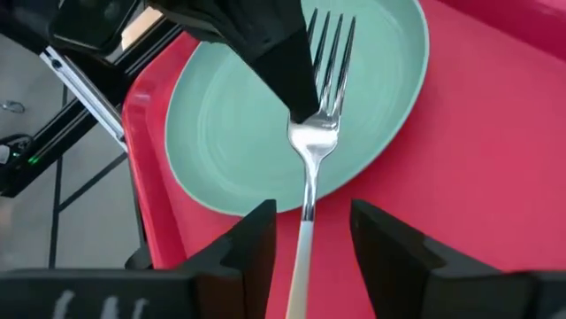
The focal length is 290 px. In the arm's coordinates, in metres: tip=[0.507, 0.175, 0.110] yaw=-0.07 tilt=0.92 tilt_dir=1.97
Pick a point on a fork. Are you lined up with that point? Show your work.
Fork: pixel (309, 151)
Going straight down, the gripper lands at: (378, 245)
Gap right in the image ≈ -0.006 m
Gap up in the image ≈ 0.032 m
Image right, in the arm's axes = (cos(yaw), sin(yaw)) = (cos(-0.07), sin(-0.07)) = (0.998, -0.070)
Image up, in the arm's axes = (-sin(yaw), cos(yaw)) = (0.070, 0.998)
Move = gap right × image right + gap up × image up = -0.006 × (0.998, -0.070) + 0.032 × (0.070, 0.998) = (-0.004, 0.032) m
New position = tip + move = (0.507, 0.175) + (-0.004, 0.032) = (0.503, 0.207) m
Distance to move = √((-0.004)² + 0.032²) = 0.032 m
Lined up (within 0.02 m)? 0.032 ≥ 0.02, so no
